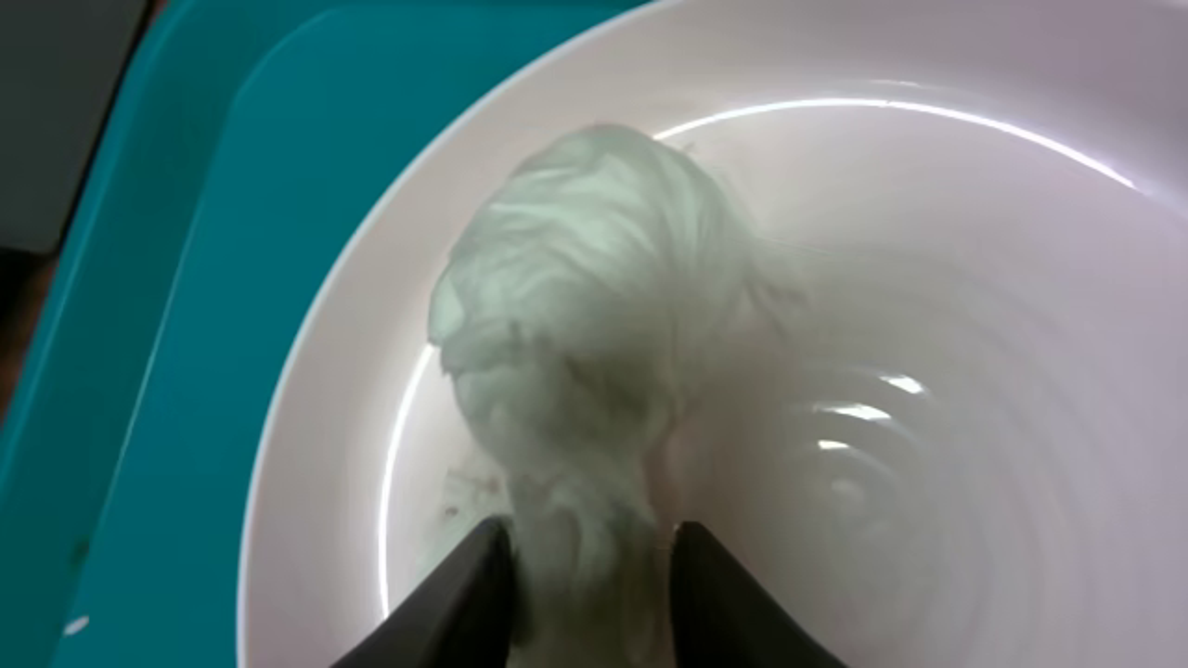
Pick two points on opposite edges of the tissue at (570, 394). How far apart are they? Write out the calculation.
True span: about 7.5 cm
Edge pixels: (518, 574), (646, 136)
Span in the image = sqrt((646 - 518)^2 + (574 - 136)^2) = 456 px
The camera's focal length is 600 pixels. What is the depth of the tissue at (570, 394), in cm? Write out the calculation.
Distance from the camera = focal length * true span / span in the image = 600 * 7.5 / 456 = 9.9 cm
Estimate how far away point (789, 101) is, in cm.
10.2
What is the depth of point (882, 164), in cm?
10.1
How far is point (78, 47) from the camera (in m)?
0.15
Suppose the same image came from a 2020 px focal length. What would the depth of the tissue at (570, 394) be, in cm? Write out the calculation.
Distance from the camera = focal length * true span / span in the image = 2020 * 7.5 / 456 = 33.2 cm
